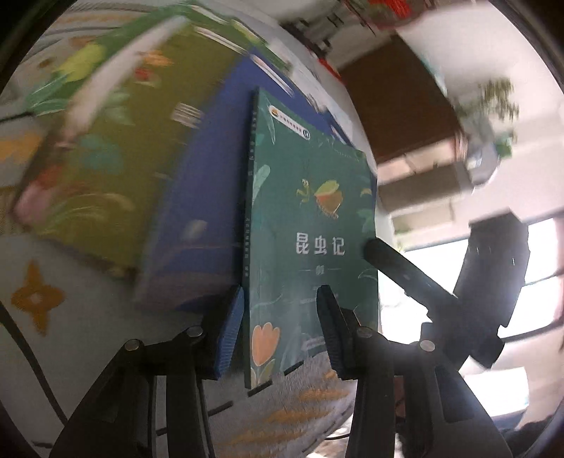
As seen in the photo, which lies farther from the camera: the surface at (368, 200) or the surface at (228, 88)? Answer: The surface at (368, 200)
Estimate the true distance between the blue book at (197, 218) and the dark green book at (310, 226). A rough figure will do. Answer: 85 mm
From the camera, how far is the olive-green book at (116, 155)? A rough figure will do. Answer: 91 mm
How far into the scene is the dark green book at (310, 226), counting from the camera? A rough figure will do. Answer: 164 mm
